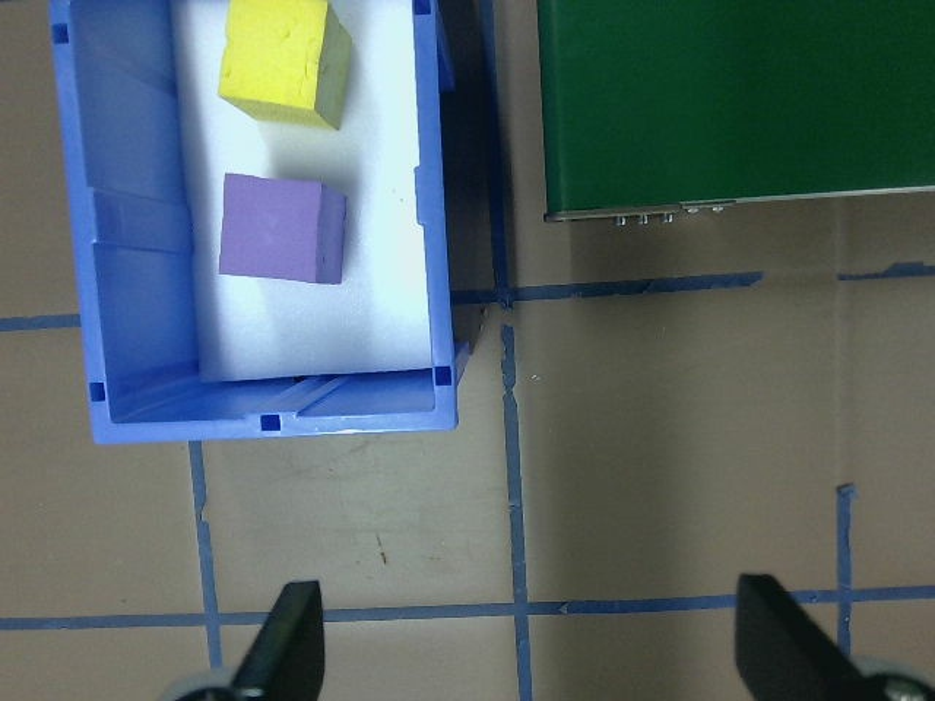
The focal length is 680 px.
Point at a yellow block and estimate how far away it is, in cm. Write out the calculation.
Location: (282, 62)
Opposite edges: (223, 51), (348, 67)
Span in the image = √((348 − 223)² + (67 − 51)²) = 126 px
True span ≈ 7.8 cm
Distance = focal length × true span / span in the image = 680 × 7.8 / 126 = 42.1 cm
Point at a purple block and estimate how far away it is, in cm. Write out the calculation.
Location: (282, 225)
Opposite edges: (222, 224), (344, 234)
Span in the image = √((344 − 222)² + (234 − 224)²) = 122 px
True span ≈ 7.9 cm
Distance = focal length × true span / span in the image = 680 × 7.9 / 122 = 44.0 cm
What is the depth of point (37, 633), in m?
0.549
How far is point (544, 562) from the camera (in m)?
0.518
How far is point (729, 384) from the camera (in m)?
0.494
